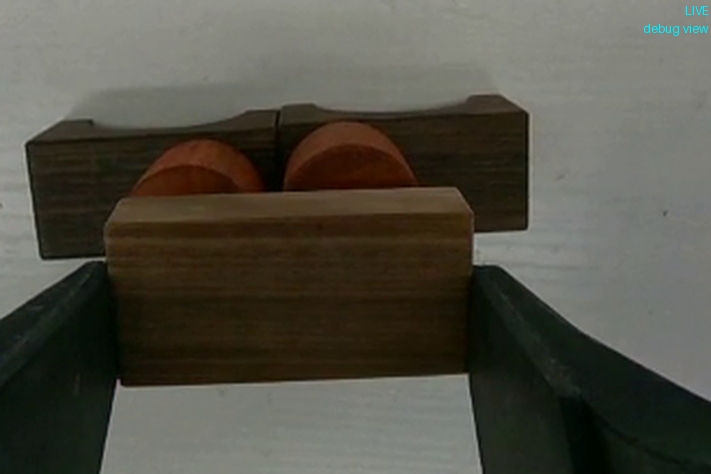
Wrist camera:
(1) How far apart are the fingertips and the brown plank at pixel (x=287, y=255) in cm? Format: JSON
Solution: {"value_cm": 1.6}
